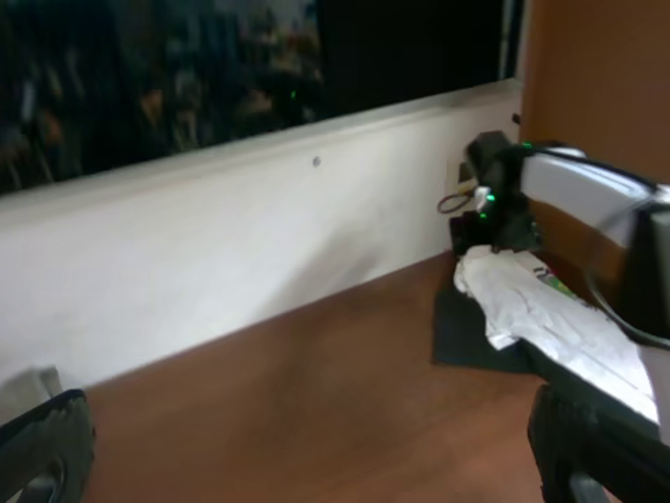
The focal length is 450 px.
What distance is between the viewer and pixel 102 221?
724mm

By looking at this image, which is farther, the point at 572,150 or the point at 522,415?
the point at 522,415

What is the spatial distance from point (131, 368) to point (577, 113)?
3.547 ft

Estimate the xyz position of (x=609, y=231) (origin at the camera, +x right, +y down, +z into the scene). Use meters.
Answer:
(0.278, -0.020, 0.470)

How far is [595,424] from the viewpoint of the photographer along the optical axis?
0.253 feet

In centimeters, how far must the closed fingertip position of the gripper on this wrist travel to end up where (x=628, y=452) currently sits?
5.6

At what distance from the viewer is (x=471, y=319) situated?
0.96 m

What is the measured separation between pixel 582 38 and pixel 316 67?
564 millimetres

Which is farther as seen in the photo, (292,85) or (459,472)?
(292,85)

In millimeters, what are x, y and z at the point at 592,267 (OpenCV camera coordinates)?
(578, 36, 1042)

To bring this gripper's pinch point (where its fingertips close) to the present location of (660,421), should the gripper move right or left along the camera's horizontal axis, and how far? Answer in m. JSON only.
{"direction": "right", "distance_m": 0.322}

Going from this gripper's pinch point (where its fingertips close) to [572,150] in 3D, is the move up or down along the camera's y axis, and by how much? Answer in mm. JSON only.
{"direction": "up", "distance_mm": 156}

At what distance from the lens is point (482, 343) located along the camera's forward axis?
2.969 feet

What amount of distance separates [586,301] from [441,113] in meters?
0.51

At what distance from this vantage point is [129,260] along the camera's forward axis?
2.541ft

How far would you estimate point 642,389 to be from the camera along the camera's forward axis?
2.505ft

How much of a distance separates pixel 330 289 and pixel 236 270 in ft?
0.81

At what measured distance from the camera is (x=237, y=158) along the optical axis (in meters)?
0.80

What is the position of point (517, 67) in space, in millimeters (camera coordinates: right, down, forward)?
(434, -439, 1098)

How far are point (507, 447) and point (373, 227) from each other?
1.700ft

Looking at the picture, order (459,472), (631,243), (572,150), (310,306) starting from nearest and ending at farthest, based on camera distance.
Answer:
(631,243) → (572,150) → (459,472) → (310,306)

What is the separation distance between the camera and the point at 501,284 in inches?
40.12

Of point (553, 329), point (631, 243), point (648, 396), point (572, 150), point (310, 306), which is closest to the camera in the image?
point (631, 243)

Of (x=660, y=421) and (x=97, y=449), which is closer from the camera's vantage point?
(x=660, y=421)

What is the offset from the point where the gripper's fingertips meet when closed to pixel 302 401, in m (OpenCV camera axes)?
(-0.054, 0.232, 0.704)

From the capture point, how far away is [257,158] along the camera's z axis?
816 millimetres

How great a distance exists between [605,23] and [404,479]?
0.92 meters
